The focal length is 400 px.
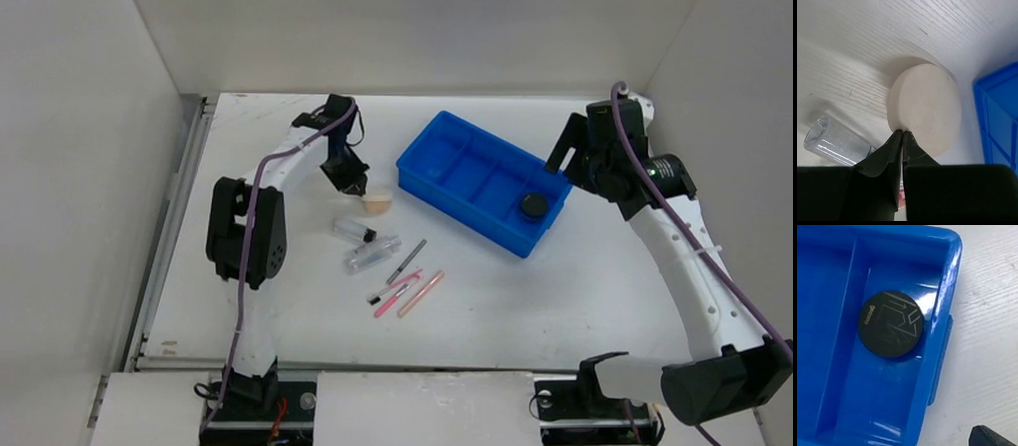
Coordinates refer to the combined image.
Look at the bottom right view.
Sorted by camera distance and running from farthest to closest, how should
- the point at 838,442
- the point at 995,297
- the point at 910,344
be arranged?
1. the point at 995,297
2. the point at 910,344
3. the point at 838,442

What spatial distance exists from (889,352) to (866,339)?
2.5 centimetres

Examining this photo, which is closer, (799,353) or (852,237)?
(852,237)

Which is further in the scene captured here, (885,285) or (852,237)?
(885,285)

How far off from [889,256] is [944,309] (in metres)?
0.108

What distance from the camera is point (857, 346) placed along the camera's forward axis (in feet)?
1.318

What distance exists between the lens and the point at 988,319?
39.1 centimetres

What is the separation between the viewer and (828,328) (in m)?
0.407

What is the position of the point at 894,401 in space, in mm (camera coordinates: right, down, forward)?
(-13, 65, 393)

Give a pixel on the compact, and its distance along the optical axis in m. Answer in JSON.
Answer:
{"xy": [893, 324], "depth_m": 0.371}

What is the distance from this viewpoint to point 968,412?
1.264 feet

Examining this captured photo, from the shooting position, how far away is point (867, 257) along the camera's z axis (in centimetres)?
38.9

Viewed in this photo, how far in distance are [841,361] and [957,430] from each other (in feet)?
0.426

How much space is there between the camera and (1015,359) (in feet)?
1.259

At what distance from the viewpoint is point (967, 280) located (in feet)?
1.301

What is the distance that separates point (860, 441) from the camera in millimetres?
375

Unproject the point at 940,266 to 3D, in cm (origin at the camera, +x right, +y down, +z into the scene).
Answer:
(3.1, -6.3, 38.7)

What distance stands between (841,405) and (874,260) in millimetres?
147
